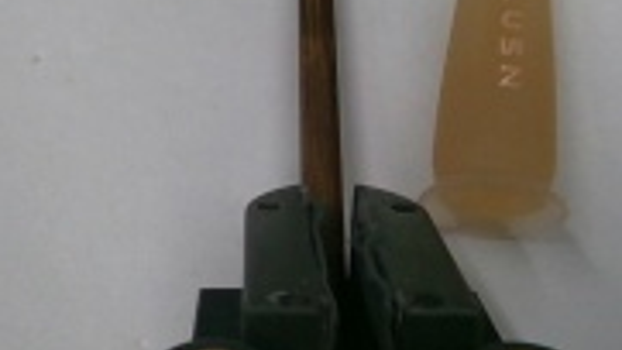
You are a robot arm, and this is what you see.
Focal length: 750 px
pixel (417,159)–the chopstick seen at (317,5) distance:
3.3 cm.
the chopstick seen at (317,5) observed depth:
13.4 cm.
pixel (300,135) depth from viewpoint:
12.6 cm.
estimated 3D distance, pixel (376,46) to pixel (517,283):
4.7 cm.
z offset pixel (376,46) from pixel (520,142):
2.3 cm.
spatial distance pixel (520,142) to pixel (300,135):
3.6 cm.
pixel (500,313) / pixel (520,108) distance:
3.1 cm.
